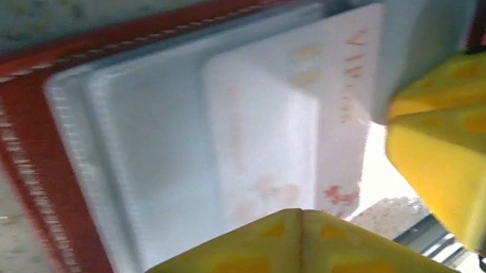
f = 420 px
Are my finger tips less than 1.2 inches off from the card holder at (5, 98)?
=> no
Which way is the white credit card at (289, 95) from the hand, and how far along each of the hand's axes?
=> left by 0 inches, up by 1 inch, forward by 1 inch
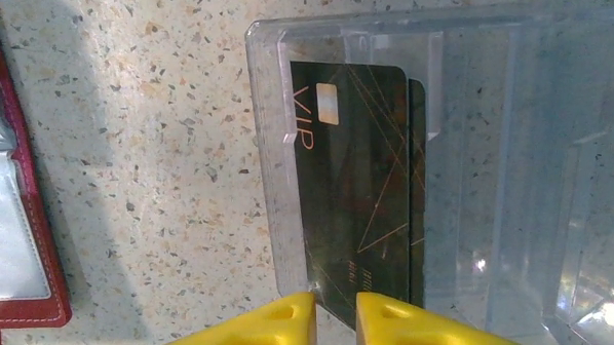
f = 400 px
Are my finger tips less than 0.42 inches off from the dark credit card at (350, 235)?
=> no
